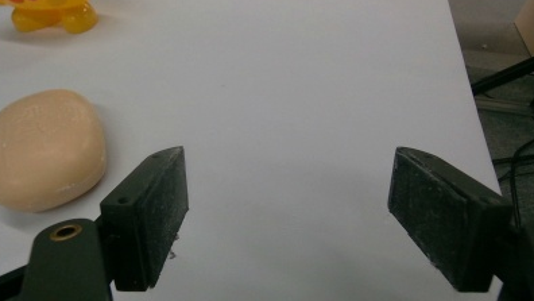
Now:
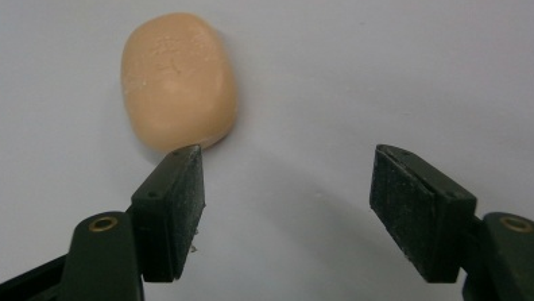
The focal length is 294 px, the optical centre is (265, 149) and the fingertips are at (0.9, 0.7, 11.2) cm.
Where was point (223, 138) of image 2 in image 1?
[91, 188]
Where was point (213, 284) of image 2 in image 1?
out of view
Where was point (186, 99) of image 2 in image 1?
[47, 152]
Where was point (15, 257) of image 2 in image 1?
out of view
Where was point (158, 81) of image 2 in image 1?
[19, 141]
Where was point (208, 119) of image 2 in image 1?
[70, 168]
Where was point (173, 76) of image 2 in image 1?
[36, 135]
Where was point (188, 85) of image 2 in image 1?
[51, 141]
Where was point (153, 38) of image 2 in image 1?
[21, 109]
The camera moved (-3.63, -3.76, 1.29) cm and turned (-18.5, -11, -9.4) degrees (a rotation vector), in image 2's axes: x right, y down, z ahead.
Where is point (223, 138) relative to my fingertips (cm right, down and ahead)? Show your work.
Match in image 1: (91, 188)
Lens distortion: small
Without the rotation = (91, 188) rotated by (18.5, 11, 9.4) degrees = (161, 70)
Disparity in y = 70 - 138 = -68 px
Pixels from centre = 70 - 149 = -79 px
Depth = (focal length * move down - pixels from centre * move ahead) / disparity = (294 * (-3.76) - (-79) * 1.29) / (-68) = (-1105.44 - (-101.91)) / (-68) = -1003.53 / (-68) = 14.8 cm
Right of the camera = (x - centre x) * depth / focal length = (223 - 265) * 14.8 / 294 = -2.1 cm
Down from the camera = (y - centre y) * depth / focal length = (138 - 149) * 14.8 / 294 = -0.6 cm
Offset = (right, down, depth) - fingertips = (-2.1, -0.6, 14.8) - (0.9, 0.7, 11.2) = (-3.0, -1.3, 3.6) cm
Between the fingers? no
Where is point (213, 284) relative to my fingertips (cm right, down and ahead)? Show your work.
Match in image 1: out of view, so can't triangulate
Depth ~ 12.1 cm
Right of the camera = (x - centre x) * depth / focal length = (213 - 265) * 12.1 / 294 = -2.1 cm
Down from the camera = (y - centre y) * depth / focal length = (284 - 149) * 12.1 / 294 = 5.6 cm
Offset = (right, down, depth) - fingertips = (-2.1, 5.6, 12.1) - (0.9, 0.7, 11.2) = (-3.0, 4.9, 0.9) cm
Between the fingers? no
